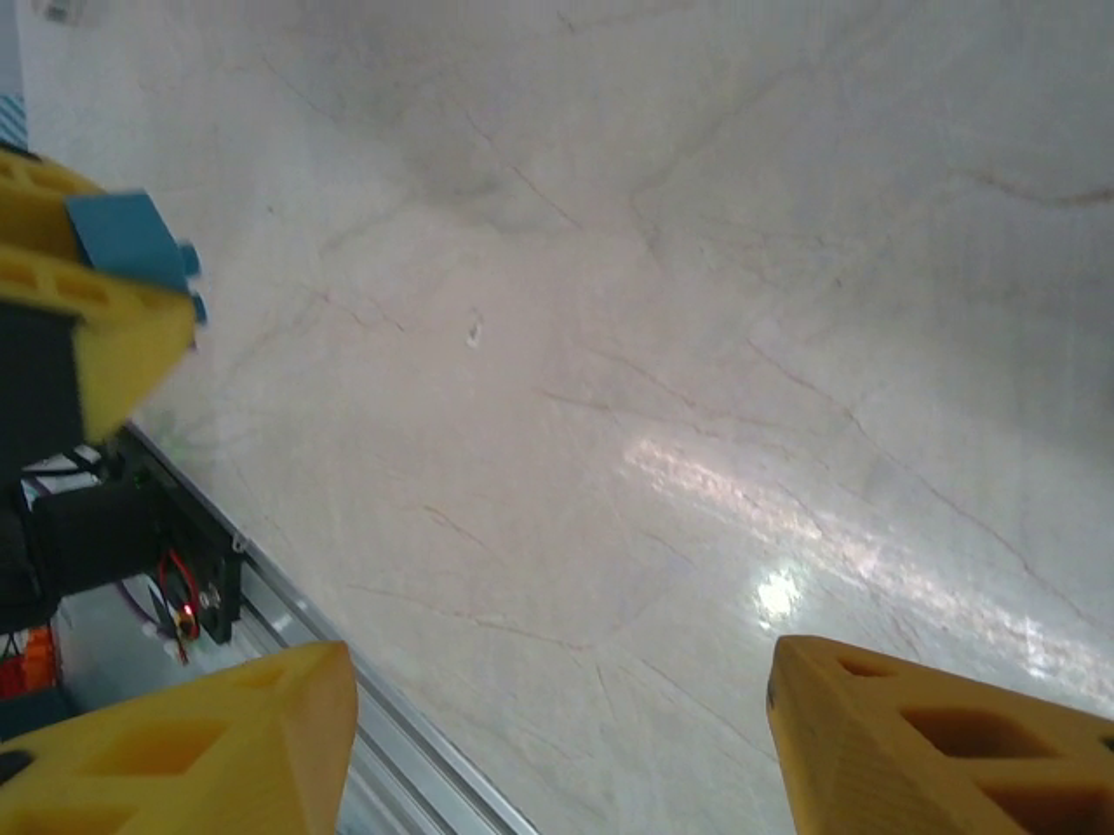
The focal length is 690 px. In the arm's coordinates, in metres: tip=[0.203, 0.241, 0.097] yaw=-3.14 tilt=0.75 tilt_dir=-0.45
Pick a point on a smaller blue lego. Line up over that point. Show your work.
Smaller blue lego: pixel (126, 239)
Where the gripper would land: (803, 522)
Error right in the image ≈ -0.132 m
Error up in the image ≈ 0.069 m
Image right, in the arm's axes = (cos(yaw), sin(yaw)) = (cos(-3.14), sin(-3.14)) = (-1.000, -0.002)
Image up, in the arm's axes = (-sin(yaw), cos(yaw)) = (0.002, -1.000)
Move = error right × image right + error up × image up = -0.132 × (-1.000, -0.002) + 0.069 × (0.002, -1.000) = (0.132, -0.069) m
Target = tip + move = (0.203, 0.241) + (0.132, -0.069) = (0.335, 0.172) m
Distance to move = √(0.132² + (-0.069)²) = 0.149 m
Lined up already (within 0.02 m)? 0.149 ≥ 0.02, so no
